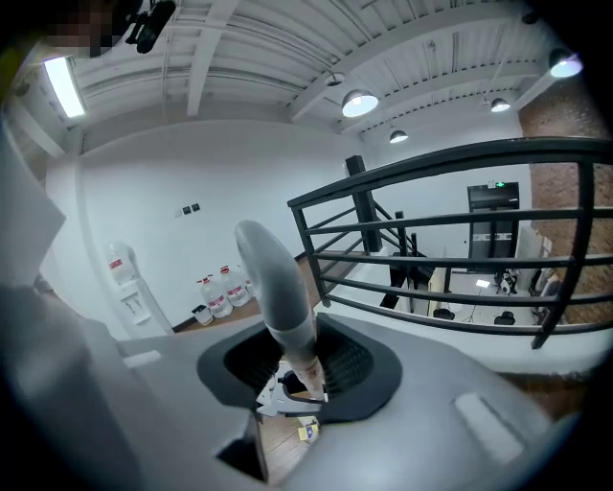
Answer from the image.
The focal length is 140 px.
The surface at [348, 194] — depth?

~640 millimeters

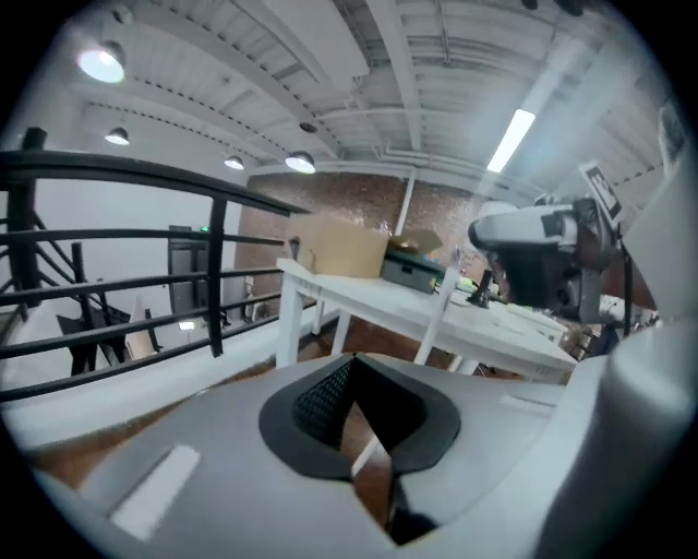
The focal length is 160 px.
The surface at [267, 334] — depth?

~1037 millimeters

